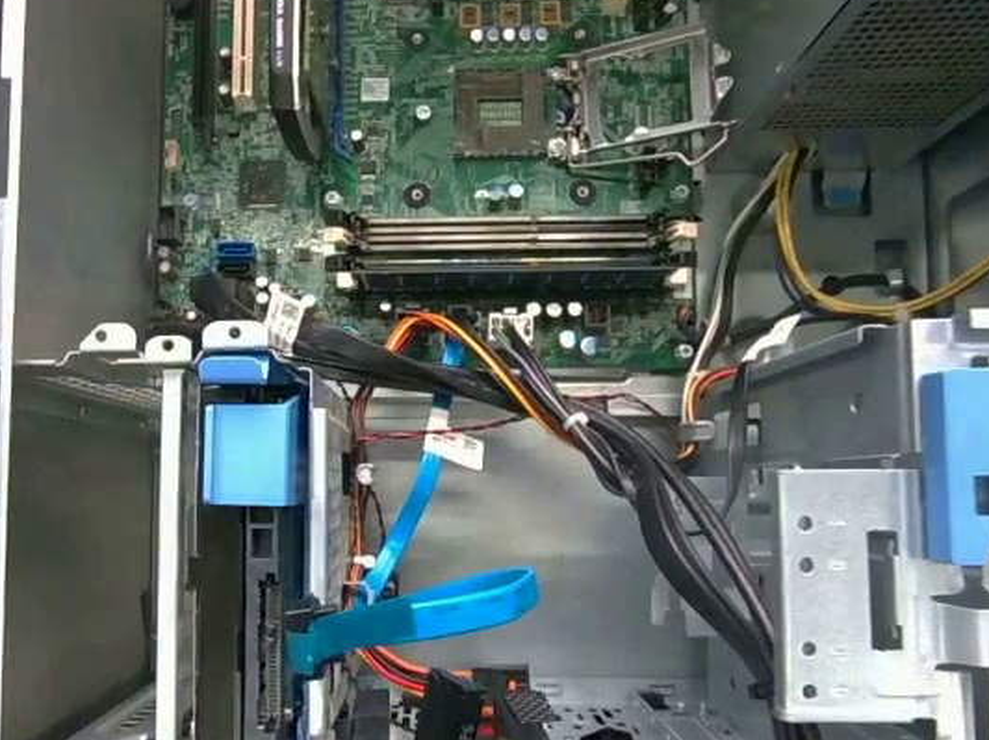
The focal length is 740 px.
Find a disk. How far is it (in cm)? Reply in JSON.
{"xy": [260, 637], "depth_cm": 19.2}
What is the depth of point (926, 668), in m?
0.174
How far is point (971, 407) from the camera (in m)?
0.168
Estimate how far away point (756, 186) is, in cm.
33.6
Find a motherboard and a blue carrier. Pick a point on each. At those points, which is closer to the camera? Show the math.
Motherboard: pixel (514, 154), depth ~ 33.3 cm
Blue carrier: pixel (251, 451), depth ~ 19.0 cm
Depths: 19.0 < 33.3
Answer: blue carrier
